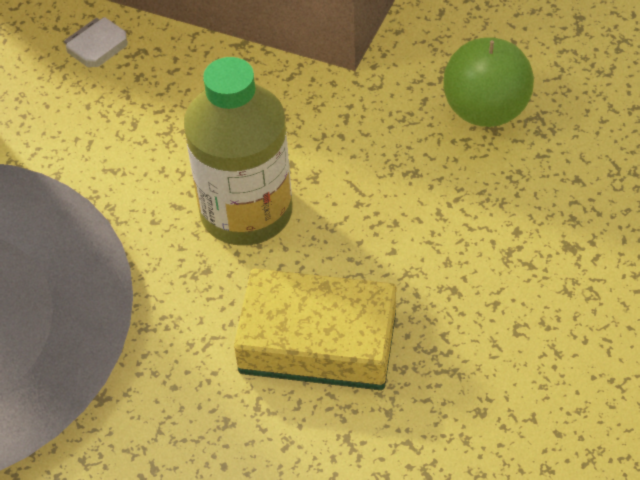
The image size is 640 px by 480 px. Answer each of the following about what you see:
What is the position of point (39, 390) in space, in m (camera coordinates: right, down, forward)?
(-0.169, 0.090, 0.813)

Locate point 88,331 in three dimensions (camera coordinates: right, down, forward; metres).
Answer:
(-0.143, 0.057, 0.836)

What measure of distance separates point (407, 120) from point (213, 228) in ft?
0.537

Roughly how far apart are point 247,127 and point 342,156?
13.2 cm

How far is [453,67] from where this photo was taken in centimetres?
91.0

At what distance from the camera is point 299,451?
0.794 metres

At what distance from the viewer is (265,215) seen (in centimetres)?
86.6

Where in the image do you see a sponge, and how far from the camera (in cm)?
(316, 329), 80.6 cm

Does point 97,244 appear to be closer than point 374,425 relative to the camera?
No

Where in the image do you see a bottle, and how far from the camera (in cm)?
[239,155], 81.4 cm

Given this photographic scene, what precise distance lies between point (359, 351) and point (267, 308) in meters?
0.063

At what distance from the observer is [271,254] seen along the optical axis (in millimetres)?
880

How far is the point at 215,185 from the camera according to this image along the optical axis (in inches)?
33.05

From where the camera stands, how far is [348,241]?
88.4 cm

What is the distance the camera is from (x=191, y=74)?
0.979 m

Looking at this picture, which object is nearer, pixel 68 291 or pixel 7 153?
pixel 68 291

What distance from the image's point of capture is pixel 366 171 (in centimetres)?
91.9

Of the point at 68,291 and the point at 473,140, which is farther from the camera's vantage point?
the point at 473,140

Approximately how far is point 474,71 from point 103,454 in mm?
346
